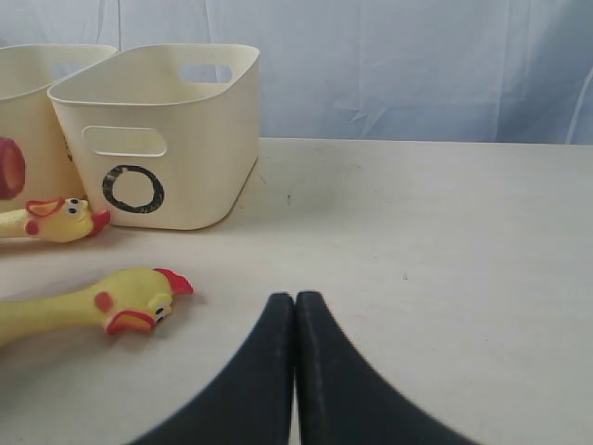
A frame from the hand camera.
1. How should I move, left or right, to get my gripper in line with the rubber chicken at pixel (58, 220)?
Left
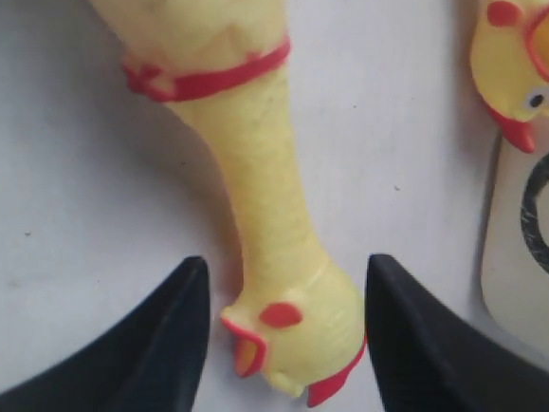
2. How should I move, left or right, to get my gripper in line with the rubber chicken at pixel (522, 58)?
Right
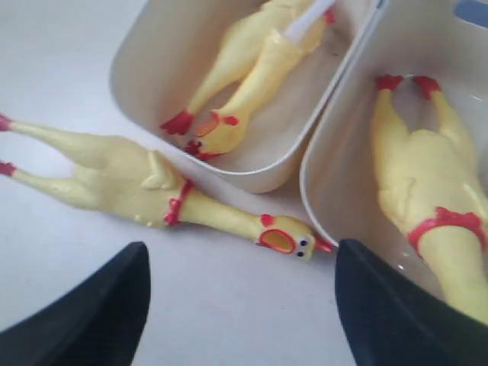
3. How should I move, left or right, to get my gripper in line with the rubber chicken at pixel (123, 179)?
Left
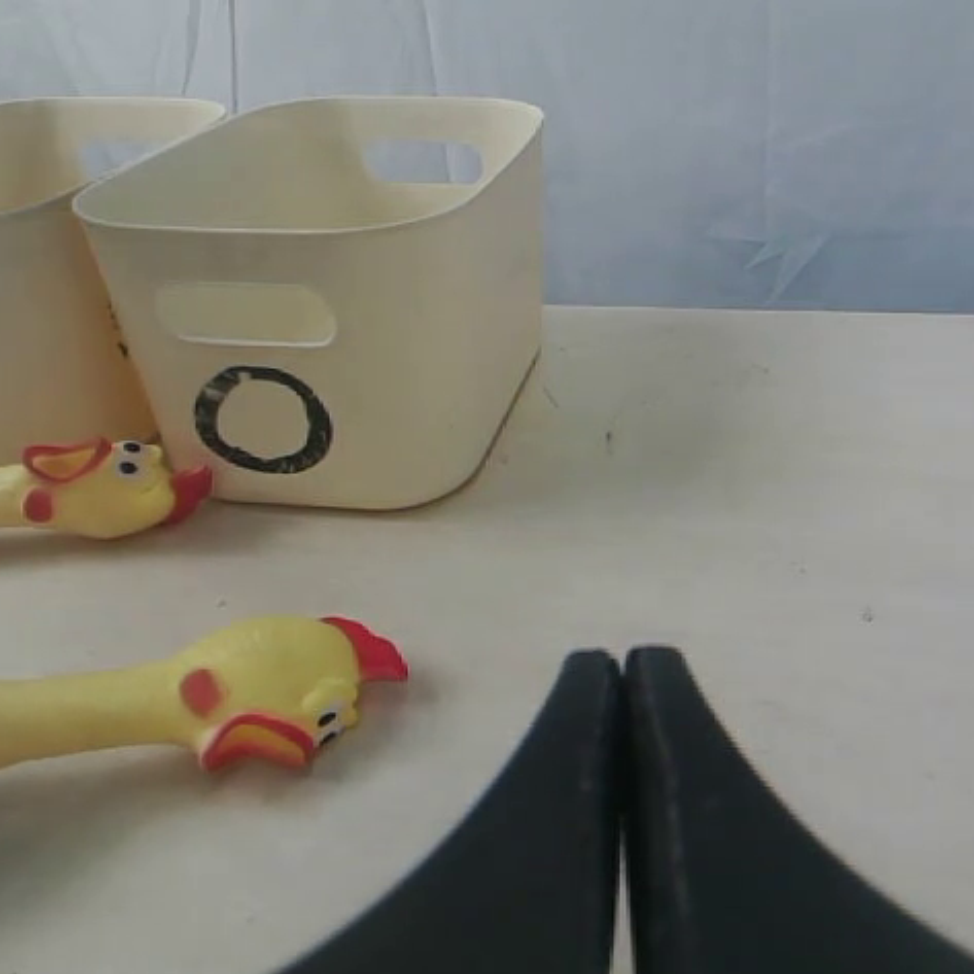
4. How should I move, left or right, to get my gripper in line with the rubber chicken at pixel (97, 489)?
Left
